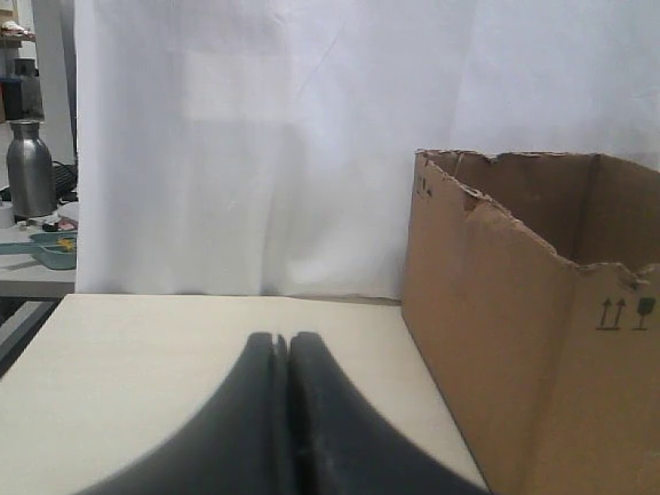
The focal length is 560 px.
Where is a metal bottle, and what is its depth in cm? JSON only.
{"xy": [28, 154], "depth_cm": 101.8}
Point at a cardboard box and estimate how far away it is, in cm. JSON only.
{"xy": [531, 280], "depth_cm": 35.4}
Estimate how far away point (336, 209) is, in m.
0.670
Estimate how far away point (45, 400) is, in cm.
49.7
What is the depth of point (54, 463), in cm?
42.8
